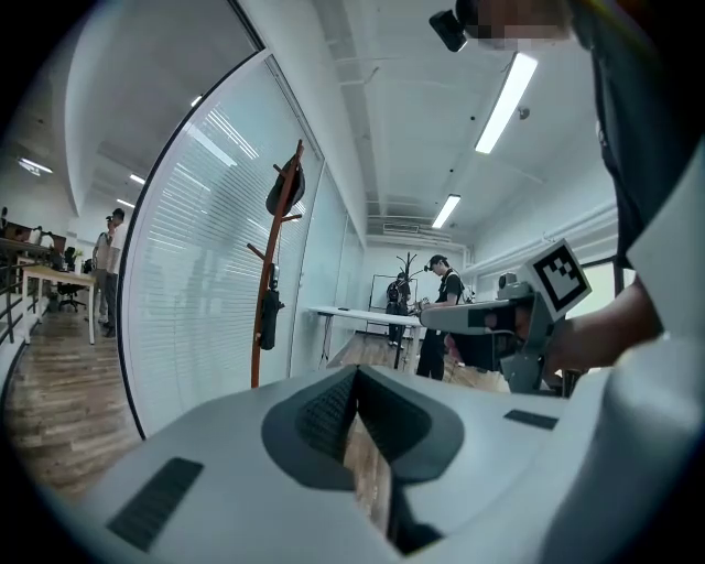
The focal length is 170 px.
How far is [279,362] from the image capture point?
113.1 centimetres

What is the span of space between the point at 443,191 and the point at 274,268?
364.8 cm

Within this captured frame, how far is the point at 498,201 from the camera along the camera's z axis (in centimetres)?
250.9

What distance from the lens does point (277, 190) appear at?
632 millimetres

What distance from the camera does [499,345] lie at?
0.466 feet

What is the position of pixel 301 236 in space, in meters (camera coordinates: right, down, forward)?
(-0.419, -0.365, 1.286)

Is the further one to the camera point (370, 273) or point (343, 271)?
point (370, 273)

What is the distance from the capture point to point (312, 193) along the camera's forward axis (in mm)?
1360

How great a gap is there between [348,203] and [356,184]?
0.639 m

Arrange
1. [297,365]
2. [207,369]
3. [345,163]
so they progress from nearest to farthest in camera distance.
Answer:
1. [207,369]
2. [297,365]
3. [345,163]

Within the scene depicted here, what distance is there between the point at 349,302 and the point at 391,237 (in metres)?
2.135

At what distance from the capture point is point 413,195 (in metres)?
3.295

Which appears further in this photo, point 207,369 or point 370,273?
point 370,273

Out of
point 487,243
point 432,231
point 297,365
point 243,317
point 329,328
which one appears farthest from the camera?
point 432,231

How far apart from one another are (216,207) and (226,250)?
19.6 cm

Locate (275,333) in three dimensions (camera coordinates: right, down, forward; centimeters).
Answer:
(-54.4, 36.7, 108.3)

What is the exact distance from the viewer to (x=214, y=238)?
0.573 metres

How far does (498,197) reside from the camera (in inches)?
95.72

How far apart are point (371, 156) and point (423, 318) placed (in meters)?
3.225

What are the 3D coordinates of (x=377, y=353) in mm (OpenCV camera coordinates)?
(464, 1378, 3022)

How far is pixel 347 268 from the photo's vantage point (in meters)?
2.834

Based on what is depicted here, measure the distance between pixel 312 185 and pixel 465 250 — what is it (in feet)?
13.493

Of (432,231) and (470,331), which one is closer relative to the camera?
(470,331)
